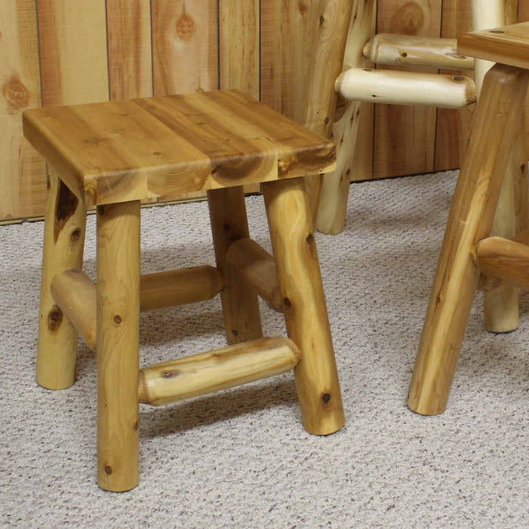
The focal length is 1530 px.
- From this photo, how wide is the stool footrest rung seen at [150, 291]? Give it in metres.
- The width of the stool footrest rung seen at [150, 291] is 0.051 m.
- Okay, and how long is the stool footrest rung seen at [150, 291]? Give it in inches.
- End to end, the stool footrest rung seen at [150, 291] spans about 9.8 in.
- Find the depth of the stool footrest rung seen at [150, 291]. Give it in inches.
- Looking through the camera, the stool footrest rung seen at [150, 291] is about 89.5 in away.
